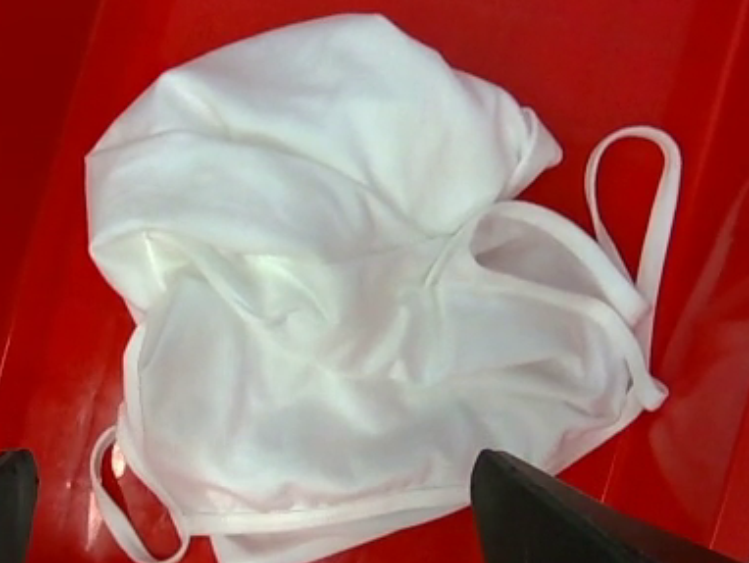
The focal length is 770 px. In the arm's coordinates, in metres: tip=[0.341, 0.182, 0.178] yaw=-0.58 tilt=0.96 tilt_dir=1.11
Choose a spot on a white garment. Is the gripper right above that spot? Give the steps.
White garment: at (359, 320)
Where the gripper would land: (319, 451)
Offset right in the picture ≈ 0.017 m
Offset up in the picture ≈ 0.046 m
Picture right, in the arm's axes = (cos(yaw), sin(yaw)) = (cos(-0.58), sin(-0.58)) = (0.836, -0.548)
Picture up, in the arm's axes = (-sin(yaw), cos(yaw)) = (0.548, 0.836)
Move = offset right × picture right + offset up × picture up = 0.017 × (0.836, -0.548) + 0.046 × (0.548, 0.836) = (0.039, 0.029) m
Goal = tip + move = (0.341, 0.182) + (0.039, 0.029) = (0.380, 0.211) m
Length of the move = √(0.039² + 0.029²) = 0.049 m
Lined up (within 0.02 m)? 0.049 ≥ 0.02, so no
